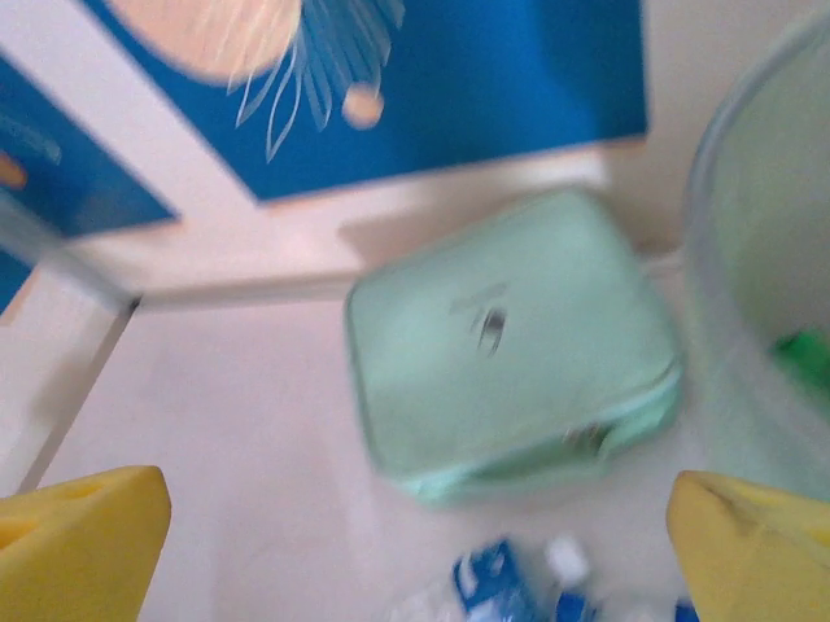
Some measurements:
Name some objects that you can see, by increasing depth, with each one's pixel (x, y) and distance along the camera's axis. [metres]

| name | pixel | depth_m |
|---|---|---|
| translucent plastic bin | [758, 232] | 0.249 |
| blue and white packet | [490, 585] | 0.340 |
| small white cap | [566, 556] | 0.348 |
| mint green zippered case | [527, 347] | 0.401 |
| blue poster | [295, 96] | 0.448 |
| blue poster | [53, 170] | 0.609 |

